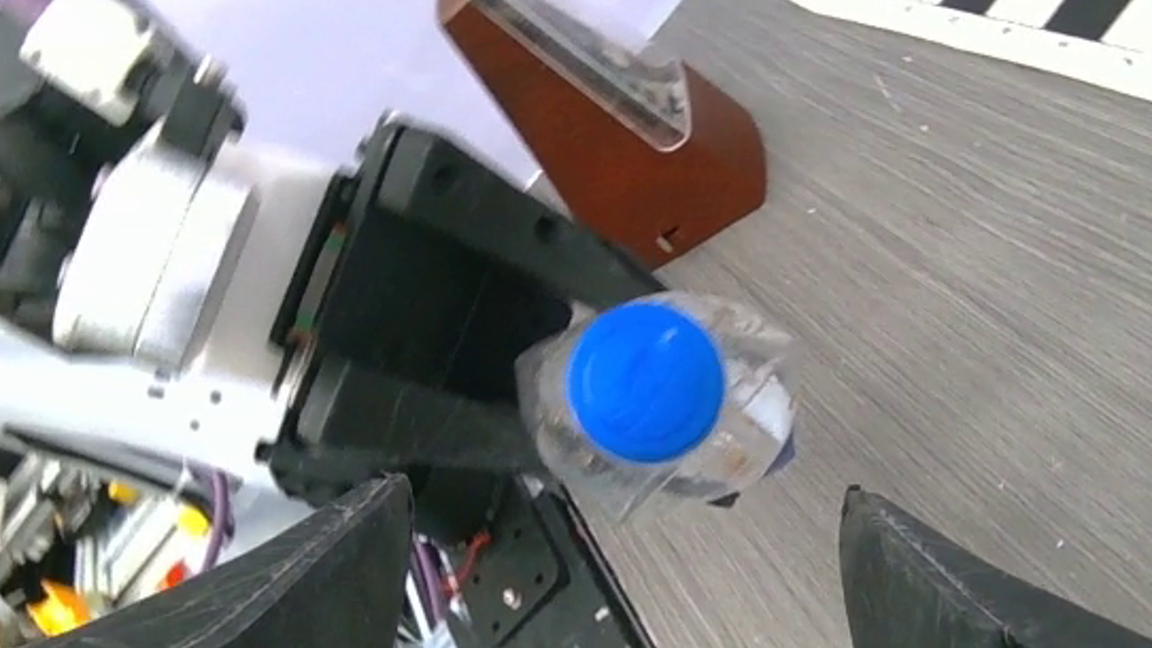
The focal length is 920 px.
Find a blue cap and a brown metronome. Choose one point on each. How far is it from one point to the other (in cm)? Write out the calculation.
Blue cap: at (649, 379), depth ≈ 16.5 cm
Brown metronome: at (642, 139), depth ≈ 50.5 cm
Offset in the image plane ≈ 14.1 cm
Depth offset = 50.5 − 16.5 = 34.0 cm
Straight-line distance = √(offset in the image plane² + depth offset²) = √(14.1² + 34.0²) = 36.8 cm
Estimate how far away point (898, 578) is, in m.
0.12
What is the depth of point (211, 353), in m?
0.22
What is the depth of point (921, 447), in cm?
41.1
